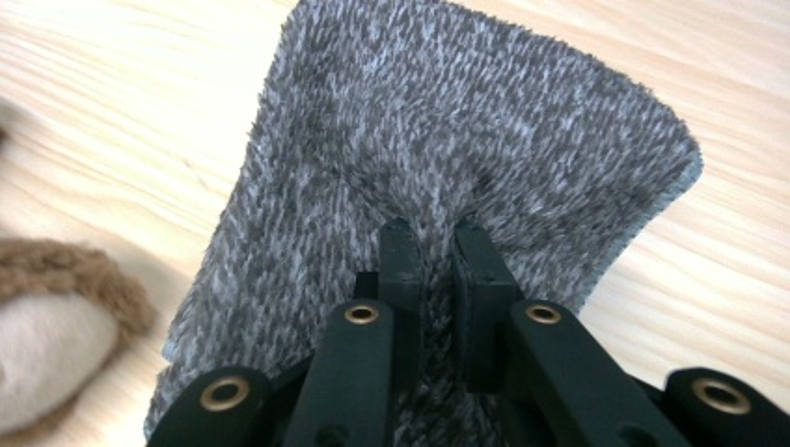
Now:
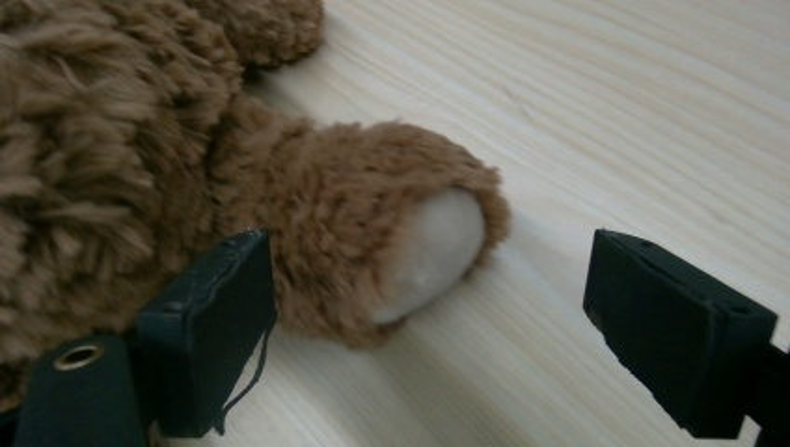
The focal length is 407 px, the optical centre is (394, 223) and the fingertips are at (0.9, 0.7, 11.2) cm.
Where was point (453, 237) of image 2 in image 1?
[39, 342]
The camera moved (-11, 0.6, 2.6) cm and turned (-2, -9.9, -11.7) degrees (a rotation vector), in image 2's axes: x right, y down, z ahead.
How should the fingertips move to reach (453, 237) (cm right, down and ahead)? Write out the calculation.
In image 1: (39, 342)
Lens distortion: small
Without the rotation = (39, 342) rotated by (2, 9.9, 11.7) degrees = (136, 255)
Disparity in x = 136 - 453 = -317 px
Pixels from centre = 136 - 394 = -258 px
Depth = (focal length * move right - pixels from centre * move ahead) / disparity = (407 * (-11) - (-258) * 2.6) / (-317) = (-4477 - (-670.8)) / (-317) = -3806.2 / (-317) = 12.0 cm
Right of the camera = (x - centre x) * depth / focal length = (453 - 394) * 12.0 / 407 = 1.7 cm
Down from the camera = (y - centre y) * depth / focal length = (237 - 223) * 12.0 / 407 = 0.4 cm
From the fingertips = (right, down, depth) - fingertips = (1.7, 0.4, 12.0) - (0.9, 0.7, 11.2) = (0.8, -0.3, 0.8) cm
Is that point where the fingertips would close? maybe
